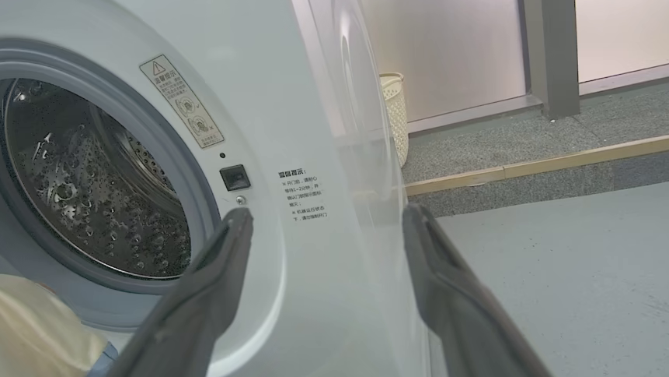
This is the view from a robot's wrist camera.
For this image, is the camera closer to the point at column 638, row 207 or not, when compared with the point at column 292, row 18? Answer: Nope.
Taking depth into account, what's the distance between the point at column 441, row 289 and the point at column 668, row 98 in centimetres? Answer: 131
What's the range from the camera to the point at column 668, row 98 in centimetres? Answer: 102
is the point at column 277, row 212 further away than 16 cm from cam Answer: Yep.
